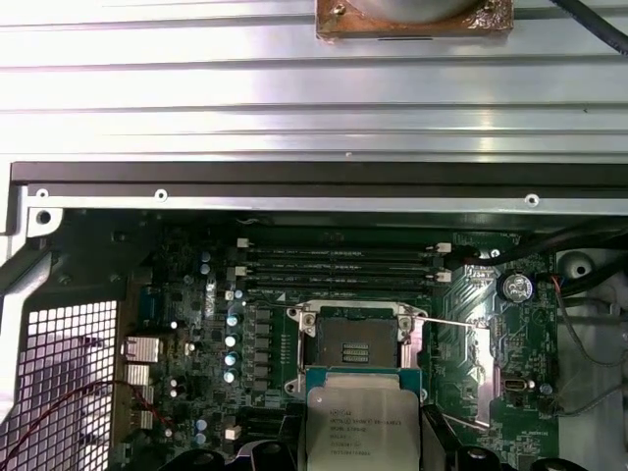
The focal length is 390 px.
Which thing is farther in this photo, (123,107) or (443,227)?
(443,227)

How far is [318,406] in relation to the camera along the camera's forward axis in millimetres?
140

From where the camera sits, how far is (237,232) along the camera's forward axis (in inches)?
11.40

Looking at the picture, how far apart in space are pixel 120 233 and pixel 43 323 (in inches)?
2.32

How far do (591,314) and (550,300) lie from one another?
4.1 centimetres

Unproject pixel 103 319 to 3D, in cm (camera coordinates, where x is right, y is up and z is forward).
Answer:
(-13.6, -5.1, 24.9)

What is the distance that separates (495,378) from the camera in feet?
0.896

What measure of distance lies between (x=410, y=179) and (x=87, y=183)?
12.5 centimetres

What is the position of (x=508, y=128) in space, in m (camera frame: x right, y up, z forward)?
(0.071, 0.041, 0.140)

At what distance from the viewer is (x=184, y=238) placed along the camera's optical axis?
29.9 cm

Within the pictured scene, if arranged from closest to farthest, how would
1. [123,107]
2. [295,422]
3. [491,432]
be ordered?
1. [295,422]
2. [123,107]
3. [491,432]

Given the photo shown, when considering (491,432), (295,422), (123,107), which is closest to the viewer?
(295,422)

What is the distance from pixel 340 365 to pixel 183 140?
19.7 cm

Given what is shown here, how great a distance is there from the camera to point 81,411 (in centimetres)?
23.0

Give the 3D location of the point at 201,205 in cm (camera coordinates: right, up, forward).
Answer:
(-4.3, 1.3, 14.8)

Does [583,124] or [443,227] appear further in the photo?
[443,227]

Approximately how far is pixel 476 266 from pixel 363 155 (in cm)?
17.5

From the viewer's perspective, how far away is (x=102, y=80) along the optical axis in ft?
0.497

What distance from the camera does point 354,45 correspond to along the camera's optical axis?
0.145 metres

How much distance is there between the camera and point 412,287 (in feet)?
0.919

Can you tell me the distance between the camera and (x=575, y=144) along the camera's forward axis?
0.138m

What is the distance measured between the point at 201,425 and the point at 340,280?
0.146m

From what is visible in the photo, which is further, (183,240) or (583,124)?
(183,240)
